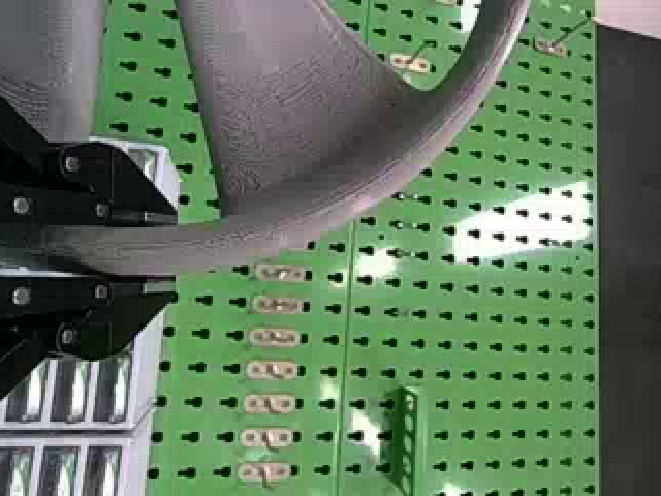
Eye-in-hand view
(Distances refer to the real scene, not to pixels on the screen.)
range the spot at x=527, y=209 to the spot at x=129, y=75: 71 cm
foreground pick, the spot at x=387, y=302 vs the spot at x=633, y=125: The spot at x=387, y=302
straight-line distance the spot at x=387, y=302 to the spot at x=552, y=226: 36 cm
the spot at x=453, y=263 camera depth: 76 cm
